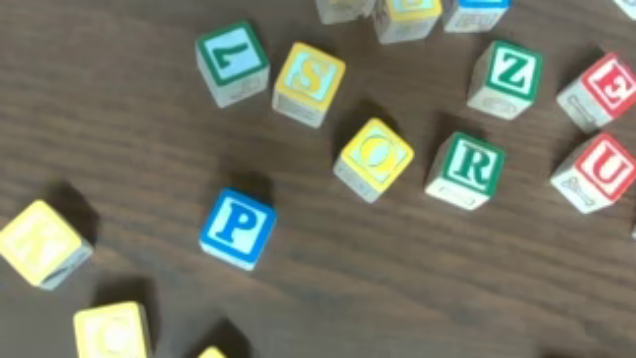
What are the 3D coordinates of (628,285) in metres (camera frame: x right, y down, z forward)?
(0.181, 0.062, 0.377)

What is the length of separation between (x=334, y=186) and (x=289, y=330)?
0.272 ft

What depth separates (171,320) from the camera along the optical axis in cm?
34.1

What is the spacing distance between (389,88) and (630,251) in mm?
171

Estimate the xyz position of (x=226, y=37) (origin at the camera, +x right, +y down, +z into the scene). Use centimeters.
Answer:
(-4.8, -7.4, 35.1)

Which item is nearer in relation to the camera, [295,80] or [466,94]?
[295,80]

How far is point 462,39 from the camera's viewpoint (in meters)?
0.402

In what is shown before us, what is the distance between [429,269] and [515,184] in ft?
0.240

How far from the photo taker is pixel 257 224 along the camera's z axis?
0.328 meters

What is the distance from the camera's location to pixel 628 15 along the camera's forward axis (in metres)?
0.421

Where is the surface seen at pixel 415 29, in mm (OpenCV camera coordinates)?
(56, -85, 381)

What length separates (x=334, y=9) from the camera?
0.374 metres

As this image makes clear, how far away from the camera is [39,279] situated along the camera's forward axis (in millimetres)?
309

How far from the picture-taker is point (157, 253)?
13.73 inches

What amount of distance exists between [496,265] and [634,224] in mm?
91

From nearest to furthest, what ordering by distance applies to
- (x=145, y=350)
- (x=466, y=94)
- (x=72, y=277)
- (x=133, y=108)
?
(x=145, y=350) → (x=72, y=277) → (x=133, y=108) → (x=466, y=94)

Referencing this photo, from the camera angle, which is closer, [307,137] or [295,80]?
[295,80]

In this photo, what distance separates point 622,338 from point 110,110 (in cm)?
31.4

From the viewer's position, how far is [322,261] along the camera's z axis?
1.176ft

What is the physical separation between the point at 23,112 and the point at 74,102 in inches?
1.05

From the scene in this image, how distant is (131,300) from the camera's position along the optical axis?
341mm

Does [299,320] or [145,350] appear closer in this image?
[145,350]

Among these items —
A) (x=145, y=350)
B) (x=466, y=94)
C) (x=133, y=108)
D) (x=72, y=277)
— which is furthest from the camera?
(x=466, y=94)
